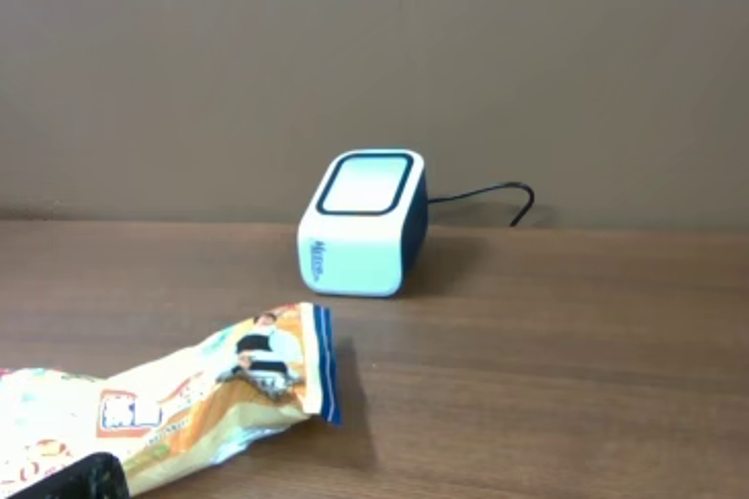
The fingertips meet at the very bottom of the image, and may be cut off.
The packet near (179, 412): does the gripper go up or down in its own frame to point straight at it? Down
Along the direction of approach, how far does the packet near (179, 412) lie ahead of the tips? 8 inches
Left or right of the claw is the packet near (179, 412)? Left
